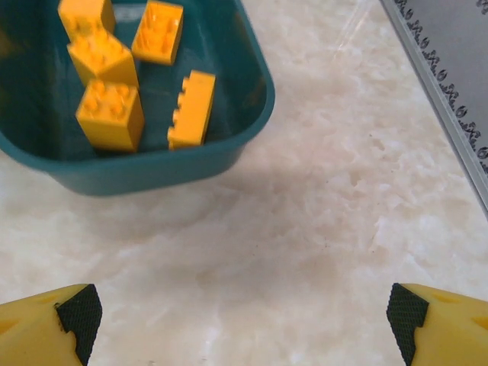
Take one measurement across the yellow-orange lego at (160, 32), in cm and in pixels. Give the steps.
Real span ≈ 3.5 cm
Opposite edges: (138, 28), (180, 37)
Span in the image = √((180 - 138)² + (37 - 28)²) = 43 px
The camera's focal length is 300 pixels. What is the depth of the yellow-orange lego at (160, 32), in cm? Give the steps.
Depth = focal length · real span / span in the image = 300 · 3.5 / 43 = 24.4 cm
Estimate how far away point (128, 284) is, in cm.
19.1
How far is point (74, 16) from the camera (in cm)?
23.6
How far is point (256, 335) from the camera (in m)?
0.191
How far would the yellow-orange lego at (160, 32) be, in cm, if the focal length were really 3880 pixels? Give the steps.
Depth = focal length · real span / span in the image = 3880 · 3.5 / 43 = 315.8 cm
